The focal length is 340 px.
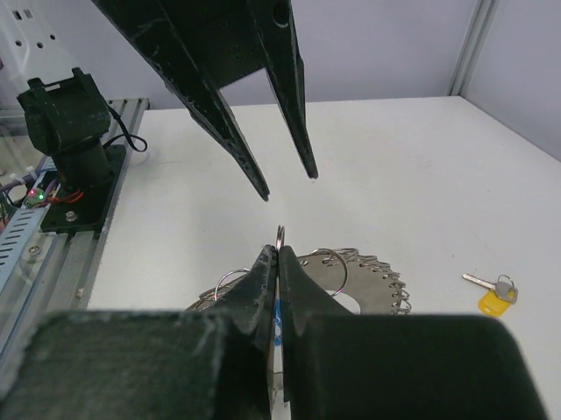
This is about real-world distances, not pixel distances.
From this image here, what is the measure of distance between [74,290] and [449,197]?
1.572 feet

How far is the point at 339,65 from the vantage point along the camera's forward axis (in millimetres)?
739

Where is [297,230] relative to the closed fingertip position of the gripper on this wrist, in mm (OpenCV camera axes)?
(21, 5, 272)

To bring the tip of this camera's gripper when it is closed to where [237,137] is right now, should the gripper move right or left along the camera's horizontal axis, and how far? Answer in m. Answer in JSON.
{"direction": "left", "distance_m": 0.020}

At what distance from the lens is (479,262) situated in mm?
386

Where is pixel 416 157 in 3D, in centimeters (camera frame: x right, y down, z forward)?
(22.2, -9.0, 55.9)

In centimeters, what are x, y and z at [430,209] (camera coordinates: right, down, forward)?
(20.1, -0.4, 45.8)

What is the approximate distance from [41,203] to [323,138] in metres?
0.437

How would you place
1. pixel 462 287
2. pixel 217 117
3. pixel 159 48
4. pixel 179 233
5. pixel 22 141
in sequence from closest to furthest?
pixel 159 48, pixel 217 117, pixel 462 287, pixel 179 233, pixel 22 141

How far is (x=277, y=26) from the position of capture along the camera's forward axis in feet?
0.474

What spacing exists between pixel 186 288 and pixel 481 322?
0.344 m

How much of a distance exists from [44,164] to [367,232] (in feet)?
1.628

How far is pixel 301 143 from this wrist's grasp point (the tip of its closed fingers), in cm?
5.7

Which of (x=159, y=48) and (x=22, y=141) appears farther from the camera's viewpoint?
(x=22, y=141)

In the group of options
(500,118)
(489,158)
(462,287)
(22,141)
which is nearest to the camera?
(462,287)

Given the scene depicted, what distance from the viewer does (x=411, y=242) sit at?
1.339 feet

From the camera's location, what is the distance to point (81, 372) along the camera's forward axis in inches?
1.19

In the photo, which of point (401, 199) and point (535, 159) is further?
point (535, 159)

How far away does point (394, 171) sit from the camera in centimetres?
52.8

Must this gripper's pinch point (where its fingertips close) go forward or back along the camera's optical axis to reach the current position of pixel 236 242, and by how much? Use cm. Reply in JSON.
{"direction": "forward", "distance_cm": 25.3}

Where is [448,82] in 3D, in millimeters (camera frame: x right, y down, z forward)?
(400, -312, 812)

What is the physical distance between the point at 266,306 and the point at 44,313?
0.341m

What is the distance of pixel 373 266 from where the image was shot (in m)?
0.182

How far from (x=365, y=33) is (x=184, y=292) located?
0.642 meters

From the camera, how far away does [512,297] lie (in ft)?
1.136

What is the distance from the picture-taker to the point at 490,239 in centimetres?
41.7
